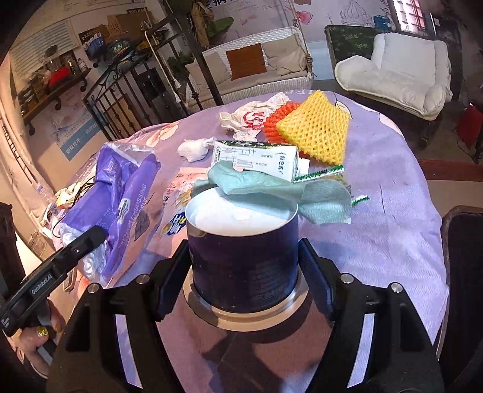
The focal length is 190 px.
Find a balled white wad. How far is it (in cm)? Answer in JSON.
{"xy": [195, 148], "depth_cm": 33.2}
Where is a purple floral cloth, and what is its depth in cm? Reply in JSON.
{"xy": [392, 212], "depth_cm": 13.6}
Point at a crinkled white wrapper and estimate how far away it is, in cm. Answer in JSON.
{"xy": [254, 116], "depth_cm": 31.4}
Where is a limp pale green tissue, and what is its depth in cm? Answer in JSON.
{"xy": [272, 189], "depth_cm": 10.2}
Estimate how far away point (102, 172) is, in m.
0.151
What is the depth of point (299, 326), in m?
0.105
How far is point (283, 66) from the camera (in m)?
1.142
